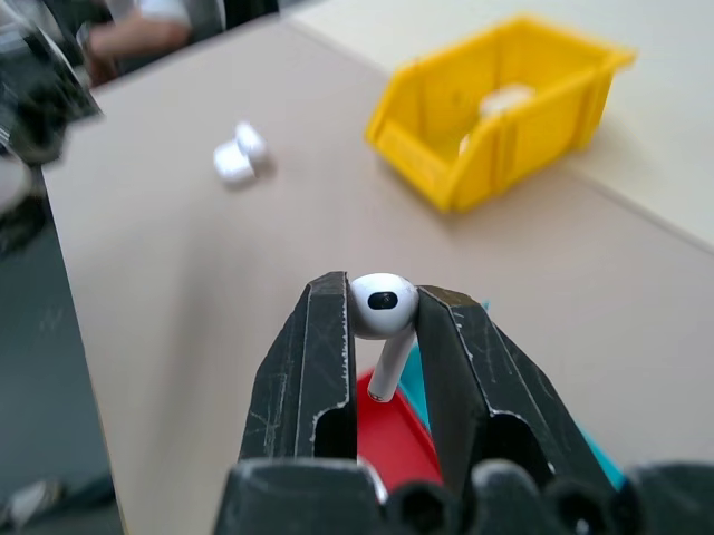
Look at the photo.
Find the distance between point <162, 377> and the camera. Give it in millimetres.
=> 292
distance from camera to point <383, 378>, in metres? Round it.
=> 0.11
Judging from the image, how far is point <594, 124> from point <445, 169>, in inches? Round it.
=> 6
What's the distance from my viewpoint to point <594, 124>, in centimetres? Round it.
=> 36
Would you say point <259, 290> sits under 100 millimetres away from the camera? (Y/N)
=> N
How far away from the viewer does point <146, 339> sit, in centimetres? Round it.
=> 32
